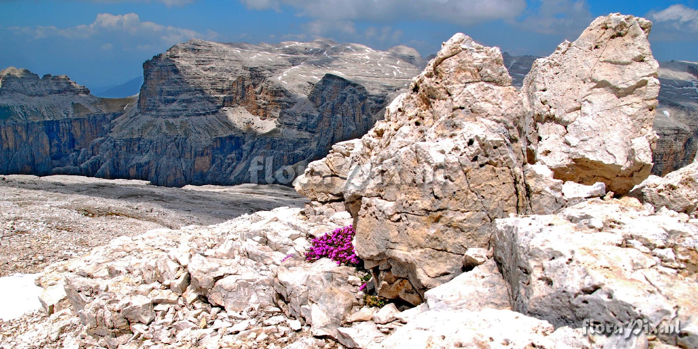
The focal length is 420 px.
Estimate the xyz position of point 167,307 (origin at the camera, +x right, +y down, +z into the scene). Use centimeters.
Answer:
(-466, 342, 1069)

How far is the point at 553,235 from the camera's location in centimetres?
574

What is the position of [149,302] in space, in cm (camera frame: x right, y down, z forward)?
(-508, 325, 1061)

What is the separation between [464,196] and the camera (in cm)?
787

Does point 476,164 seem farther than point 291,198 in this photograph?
No

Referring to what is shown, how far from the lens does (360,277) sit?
10.2 m

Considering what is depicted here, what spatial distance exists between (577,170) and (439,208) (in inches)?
161

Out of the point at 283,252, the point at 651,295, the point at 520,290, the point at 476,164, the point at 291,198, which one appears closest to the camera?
the point at 651,295

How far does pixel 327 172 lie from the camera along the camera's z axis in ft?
66.2

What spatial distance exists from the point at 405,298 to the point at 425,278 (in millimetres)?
1024

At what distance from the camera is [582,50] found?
34.9 feet

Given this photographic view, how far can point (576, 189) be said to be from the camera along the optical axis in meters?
8.28

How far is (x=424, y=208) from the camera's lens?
808cm

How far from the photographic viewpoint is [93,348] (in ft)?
34.3

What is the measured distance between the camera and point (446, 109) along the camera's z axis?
28.6 feet

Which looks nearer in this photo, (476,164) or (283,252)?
(476,164)

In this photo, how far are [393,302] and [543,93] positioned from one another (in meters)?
6.69

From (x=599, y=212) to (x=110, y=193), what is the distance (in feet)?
191

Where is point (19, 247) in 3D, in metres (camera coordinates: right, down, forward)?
(-20.65, 4.55, 26.05)

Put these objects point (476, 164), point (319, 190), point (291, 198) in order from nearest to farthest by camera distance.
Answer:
point (476, 164) < point (319, 190) < point (291, 198)

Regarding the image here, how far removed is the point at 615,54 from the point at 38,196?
51874 millimetres

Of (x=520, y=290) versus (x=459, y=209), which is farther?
(x=459, y=209)

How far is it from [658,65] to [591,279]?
7802 mm
